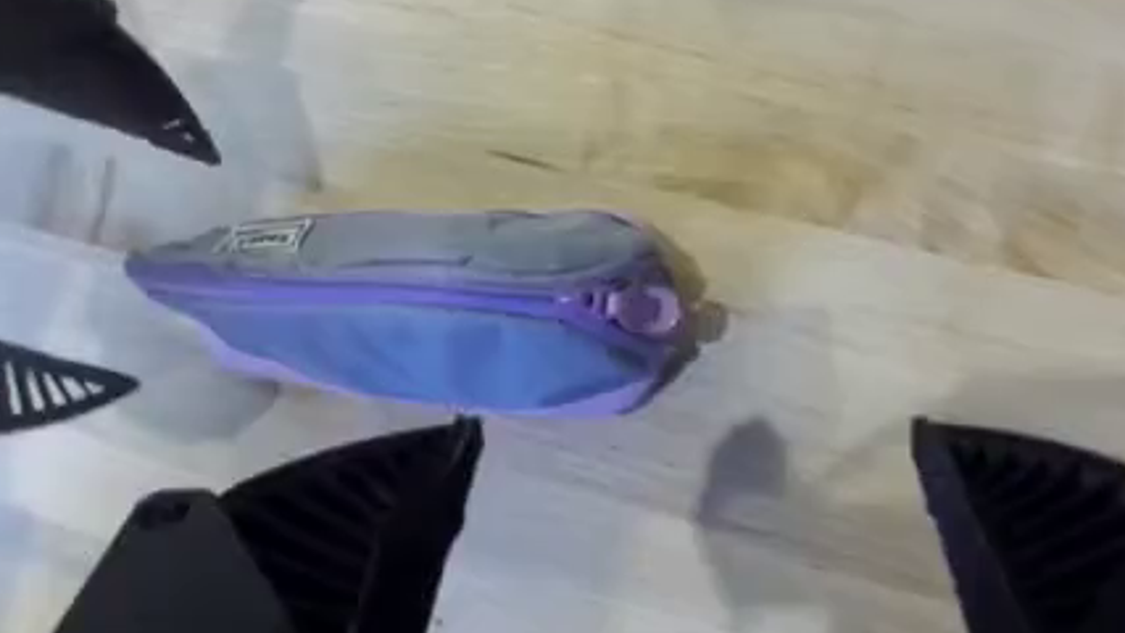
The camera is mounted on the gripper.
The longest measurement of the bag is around 19.6 centimetres.
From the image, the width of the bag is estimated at 7.3 centimetres.
